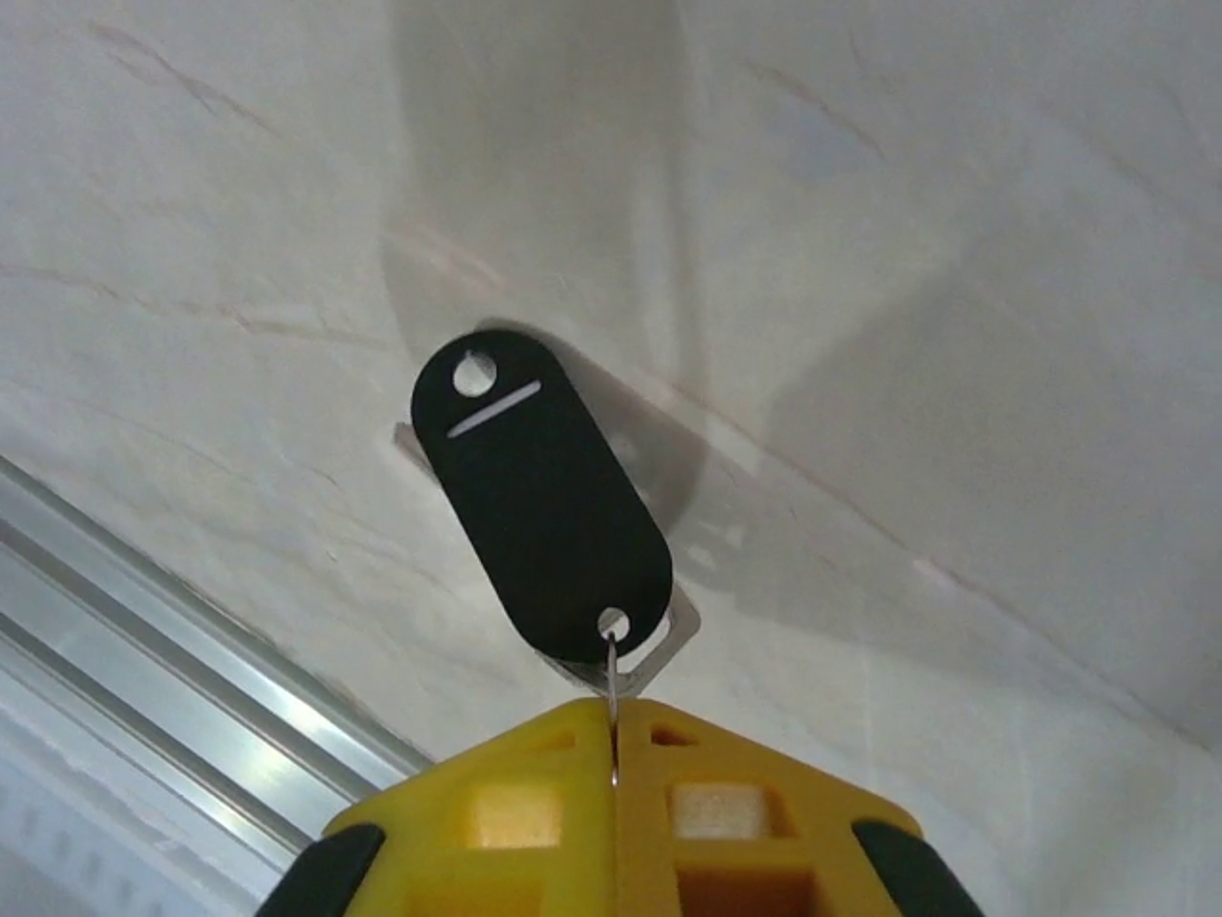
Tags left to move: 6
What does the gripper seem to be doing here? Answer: It seems to be holding a dark tag by its thin metal ring, perhaps to pick it up or put it down.
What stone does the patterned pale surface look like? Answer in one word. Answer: Marble
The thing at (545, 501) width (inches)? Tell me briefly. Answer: Close to 0.8 in.
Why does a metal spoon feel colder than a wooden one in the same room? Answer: Metal conducts heat away from your hand faster than wood does.
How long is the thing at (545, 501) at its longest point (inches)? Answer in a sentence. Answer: My estimate is 1.9 in.
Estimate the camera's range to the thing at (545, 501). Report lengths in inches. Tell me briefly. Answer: Approximately 3.8 in.
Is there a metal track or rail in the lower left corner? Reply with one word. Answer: Yes
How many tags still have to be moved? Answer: 6 tags
